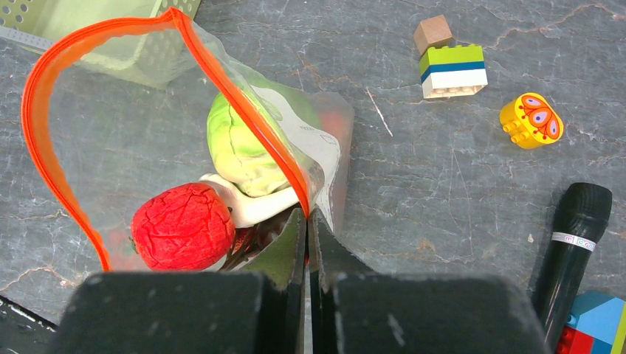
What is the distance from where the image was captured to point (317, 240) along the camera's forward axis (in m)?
0.102

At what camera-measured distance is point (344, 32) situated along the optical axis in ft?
1.325

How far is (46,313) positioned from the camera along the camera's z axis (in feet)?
1.184

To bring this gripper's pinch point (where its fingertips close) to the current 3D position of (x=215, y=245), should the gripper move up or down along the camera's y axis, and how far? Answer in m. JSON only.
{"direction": "down", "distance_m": 0.028}

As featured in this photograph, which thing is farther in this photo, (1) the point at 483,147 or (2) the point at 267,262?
(1) the point at 483,147

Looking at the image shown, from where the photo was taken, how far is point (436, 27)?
372 millimetres

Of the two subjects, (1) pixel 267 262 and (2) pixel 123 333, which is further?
(1) pixel 267 262

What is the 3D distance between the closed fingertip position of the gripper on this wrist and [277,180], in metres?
0.095

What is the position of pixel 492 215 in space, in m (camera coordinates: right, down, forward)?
(0.213, 0.044, 0.373)

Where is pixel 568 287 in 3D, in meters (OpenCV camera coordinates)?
(0.268, 0.115, 0.330)

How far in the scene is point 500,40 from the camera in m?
0.402

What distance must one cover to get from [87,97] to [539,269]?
1.906 ft

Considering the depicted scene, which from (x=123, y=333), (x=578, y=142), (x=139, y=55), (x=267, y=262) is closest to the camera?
(x=123, y=333)

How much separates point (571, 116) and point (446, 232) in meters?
0.214

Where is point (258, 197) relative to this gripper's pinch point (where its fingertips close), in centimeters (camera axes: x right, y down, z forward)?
(-3.9, -0.2, 9.7)

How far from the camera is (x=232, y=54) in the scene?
40.1 centimetres

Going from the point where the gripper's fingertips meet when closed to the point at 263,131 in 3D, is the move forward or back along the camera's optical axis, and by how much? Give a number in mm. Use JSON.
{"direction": "back", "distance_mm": 24}

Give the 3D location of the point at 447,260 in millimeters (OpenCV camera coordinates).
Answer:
(157, 95, 366)

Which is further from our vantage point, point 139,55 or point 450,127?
point 450,127

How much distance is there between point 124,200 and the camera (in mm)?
377

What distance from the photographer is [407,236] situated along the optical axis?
37.0 cm

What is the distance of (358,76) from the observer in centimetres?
39.6

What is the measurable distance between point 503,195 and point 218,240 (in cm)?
33.3

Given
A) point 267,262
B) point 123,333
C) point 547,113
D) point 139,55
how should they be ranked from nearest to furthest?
point 123,333 → point 267,262 → point 139,55 → point 547,113

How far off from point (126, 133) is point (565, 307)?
528mm

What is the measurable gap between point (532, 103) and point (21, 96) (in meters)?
0.614

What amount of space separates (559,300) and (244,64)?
17.23 inches
